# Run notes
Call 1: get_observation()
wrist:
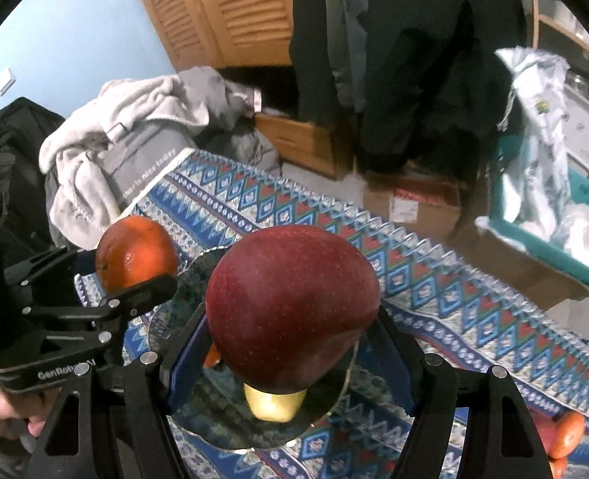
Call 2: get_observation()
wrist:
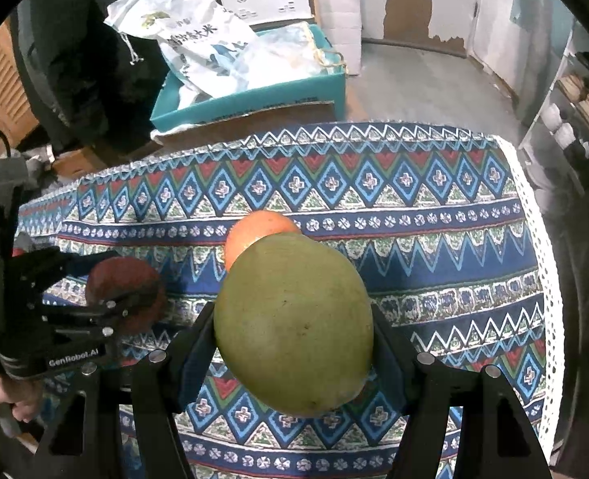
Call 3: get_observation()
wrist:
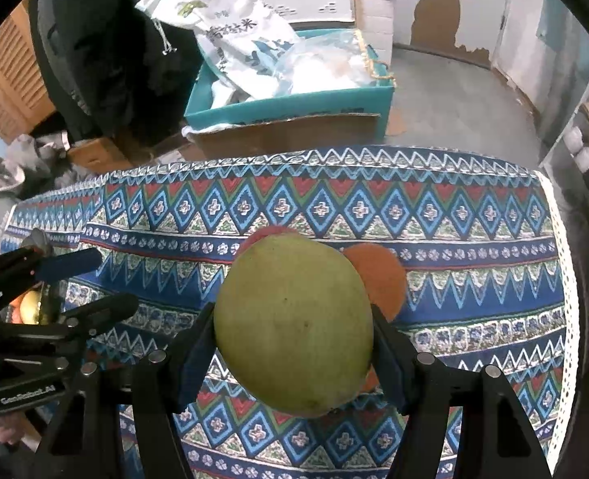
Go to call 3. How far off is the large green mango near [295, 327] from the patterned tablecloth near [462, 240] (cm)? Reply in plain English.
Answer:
The vector from the patterned tablecloth near [462, 240] to the large green mango near [295, 327] has a length of 20.4 cm.
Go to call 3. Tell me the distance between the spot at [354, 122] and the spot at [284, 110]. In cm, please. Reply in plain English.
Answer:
The distance separating the spot at [354, 122] and the spot at [284, 110] is roughly 12.0 cm.
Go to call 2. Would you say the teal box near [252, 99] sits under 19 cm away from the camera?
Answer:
no
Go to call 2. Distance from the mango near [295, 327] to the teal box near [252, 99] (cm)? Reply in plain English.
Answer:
The mango near [295, 327] lies at a distance from the teal box near [252, 99] of about 38.6 cm.
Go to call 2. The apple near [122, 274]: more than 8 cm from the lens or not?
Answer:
yes
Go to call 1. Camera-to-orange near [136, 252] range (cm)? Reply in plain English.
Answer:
By my estimate, the orange near [136, 252] is 13.3 cm from the camera.
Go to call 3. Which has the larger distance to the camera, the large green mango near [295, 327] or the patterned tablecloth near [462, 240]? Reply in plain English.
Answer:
Of the two, the large green mango near [295, 327] and the patterned tablecloth near [462, 240], the farther is the patterned tablecloth.
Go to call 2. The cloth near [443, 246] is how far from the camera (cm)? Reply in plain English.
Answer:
The distance from the camera to the cloth near [443, 246] is 19.4 cm.
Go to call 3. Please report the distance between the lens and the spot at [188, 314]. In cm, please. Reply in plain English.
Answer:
The range from the camera to the spot at [188, 314] is 21.4 cm.
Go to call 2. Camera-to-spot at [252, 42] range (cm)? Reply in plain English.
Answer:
Looking through the camera, the spot at [252, 42] is about 32.9 cm away.
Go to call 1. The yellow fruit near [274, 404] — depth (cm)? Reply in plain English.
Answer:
Looking through the camera, the yellow fruit near [274, 404] is about 19.1 cm away.
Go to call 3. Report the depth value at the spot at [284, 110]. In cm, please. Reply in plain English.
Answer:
The distance from the camera to the spot at [284, 110] is 35.6 cm.
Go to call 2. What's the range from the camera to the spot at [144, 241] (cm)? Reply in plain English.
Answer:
The depth of the spot at [144, 241] is 23.9 cm.
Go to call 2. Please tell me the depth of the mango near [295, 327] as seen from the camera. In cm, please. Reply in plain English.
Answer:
The mango near [295, 327] appears at a camera distance of 7.6 cm.
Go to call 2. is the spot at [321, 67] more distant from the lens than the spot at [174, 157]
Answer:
yes
